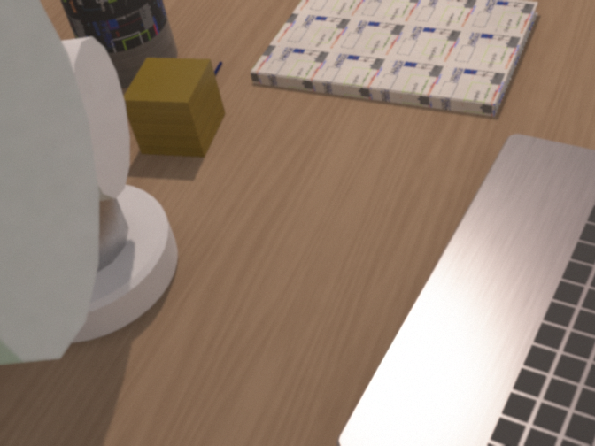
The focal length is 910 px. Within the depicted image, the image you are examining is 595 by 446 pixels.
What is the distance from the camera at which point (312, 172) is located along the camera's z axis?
2.402 feet

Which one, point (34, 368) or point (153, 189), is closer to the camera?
point (34, 368)

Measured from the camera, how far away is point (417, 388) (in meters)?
0.557

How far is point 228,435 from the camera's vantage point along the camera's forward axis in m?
0.570

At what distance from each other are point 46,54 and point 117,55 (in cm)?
58.9

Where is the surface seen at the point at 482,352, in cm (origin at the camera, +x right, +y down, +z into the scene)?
(11.6, 8.2, 56.8)

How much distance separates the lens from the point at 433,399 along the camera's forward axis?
0.550 metres

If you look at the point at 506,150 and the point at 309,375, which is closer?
the point at 309,375

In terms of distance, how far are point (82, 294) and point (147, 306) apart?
15.20 inches

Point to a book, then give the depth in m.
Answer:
(402, 50), 0.808 m

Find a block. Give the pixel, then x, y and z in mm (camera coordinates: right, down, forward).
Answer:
(174,106), at (-99, -94, 733)

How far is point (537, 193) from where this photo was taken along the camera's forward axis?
2.158ft

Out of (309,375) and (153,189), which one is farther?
(153,189)

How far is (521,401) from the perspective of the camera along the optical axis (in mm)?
538

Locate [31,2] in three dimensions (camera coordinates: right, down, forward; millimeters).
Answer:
(-74, -61, 253)

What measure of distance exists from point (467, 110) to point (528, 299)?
0.216m

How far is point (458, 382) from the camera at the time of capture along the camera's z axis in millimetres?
555

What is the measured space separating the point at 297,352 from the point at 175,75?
0.276 metres

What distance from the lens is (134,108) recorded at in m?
0.746
